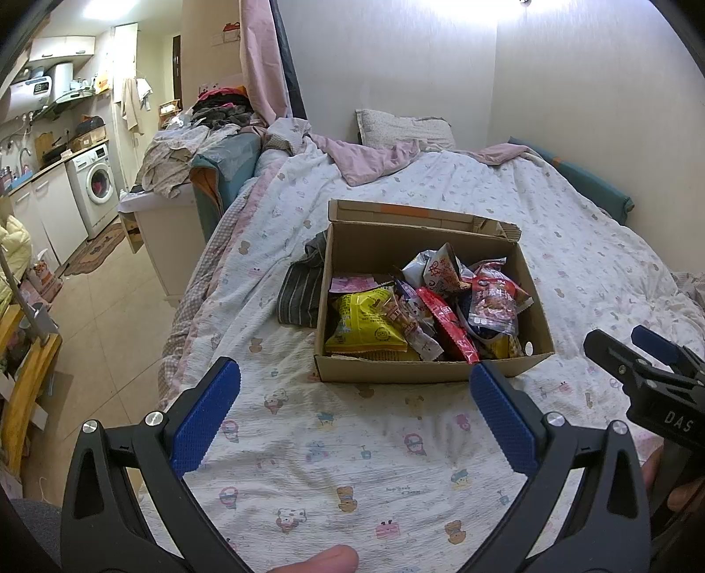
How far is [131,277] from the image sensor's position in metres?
1.202

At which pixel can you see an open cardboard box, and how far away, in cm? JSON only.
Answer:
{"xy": [397, 369], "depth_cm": 26.2}

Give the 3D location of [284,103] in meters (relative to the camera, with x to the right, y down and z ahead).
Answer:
(-0.296, -0.769, 0.951)

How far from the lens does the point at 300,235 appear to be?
1.882ft

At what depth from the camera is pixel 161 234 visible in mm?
724

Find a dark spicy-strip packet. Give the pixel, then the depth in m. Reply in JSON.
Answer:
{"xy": [494, 304], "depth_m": 0.291}

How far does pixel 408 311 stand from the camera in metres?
0.291

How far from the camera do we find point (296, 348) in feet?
1.159

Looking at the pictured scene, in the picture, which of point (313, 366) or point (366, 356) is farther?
point (313, 366)

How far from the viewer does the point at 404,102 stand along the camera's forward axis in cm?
143.1

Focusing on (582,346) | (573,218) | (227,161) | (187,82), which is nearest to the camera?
(582,346)

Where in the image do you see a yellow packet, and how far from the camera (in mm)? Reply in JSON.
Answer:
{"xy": [364, 322], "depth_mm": 278}

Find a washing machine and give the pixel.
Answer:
[99, 185]

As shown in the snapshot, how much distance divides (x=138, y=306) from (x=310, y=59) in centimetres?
165.7

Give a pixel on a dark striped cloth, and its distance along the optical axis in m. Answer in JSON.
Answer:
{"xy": [300, 291], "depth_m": 0.389}

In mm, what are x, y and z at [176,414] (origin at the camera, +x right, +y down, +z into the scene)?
(-57, 42, 66)

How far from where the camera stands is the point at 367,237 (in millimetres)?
363

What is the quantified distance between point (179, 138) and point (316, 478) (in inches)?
36.90

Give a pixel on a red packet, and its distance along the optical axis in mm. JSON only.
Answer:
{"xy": [450, 326], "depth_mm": 273}

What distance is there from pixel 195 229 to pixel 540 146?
5.645 ft

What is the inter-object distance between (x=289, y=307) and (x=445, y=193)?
61.4 centimetres

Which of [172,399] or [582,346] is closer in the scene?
[172,399]

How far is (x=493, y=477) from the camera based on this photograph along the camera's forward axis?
209 mm
